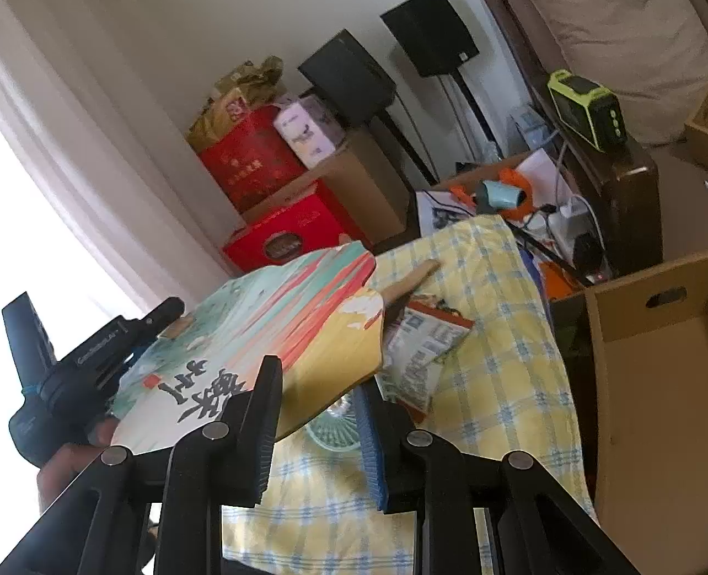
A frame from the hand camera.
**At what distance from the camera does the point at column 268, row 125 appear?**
The depth is 75.9 centimetres.

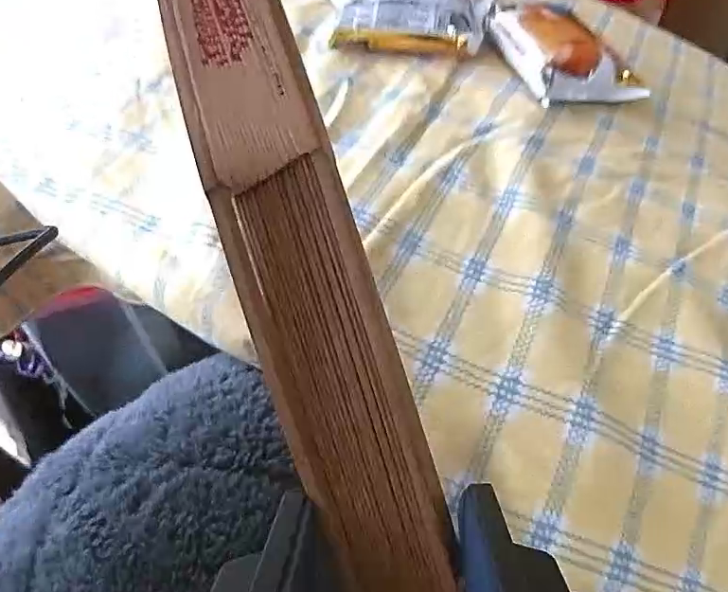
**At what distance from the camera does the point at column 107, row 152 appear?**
The depth is 29.3 centimetres.

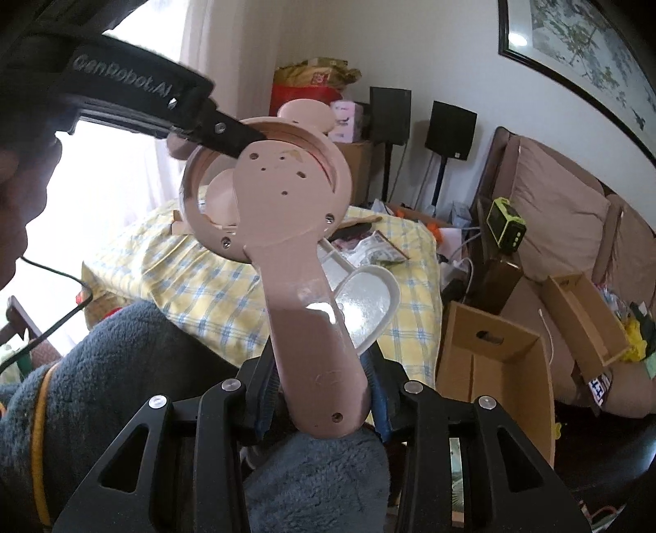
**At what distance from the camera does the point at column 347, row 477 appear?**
The depth is 16.5 centimetres.

